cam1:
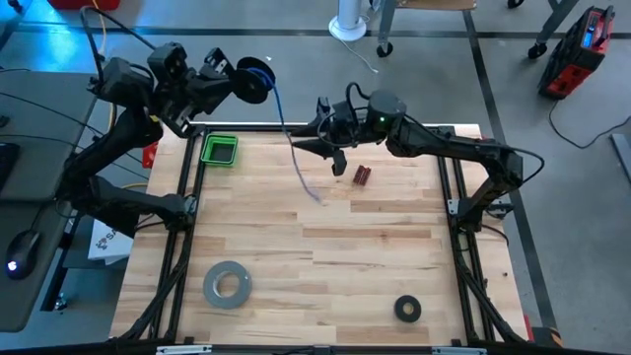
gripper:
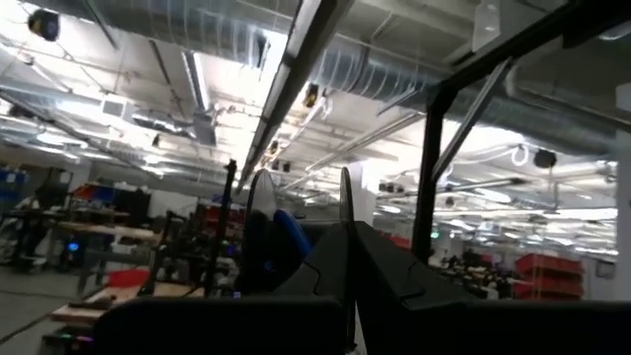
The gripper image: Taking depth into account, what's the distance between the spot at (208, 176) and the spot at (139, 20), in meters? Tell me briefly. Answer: ~3.73 m
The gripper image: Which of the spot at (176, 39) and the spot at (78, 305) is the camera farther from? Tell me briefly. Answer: Looks like the spot at (176, 39).
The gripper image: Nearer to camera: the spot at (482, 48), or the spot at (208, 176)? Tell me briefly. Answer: The closer one is the spot at (482, 48).
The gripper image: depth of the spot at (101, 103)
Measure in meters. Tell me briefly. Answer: About 4.80 m from the camera.
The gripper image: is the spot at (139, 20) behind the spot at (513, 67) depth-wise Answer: yes
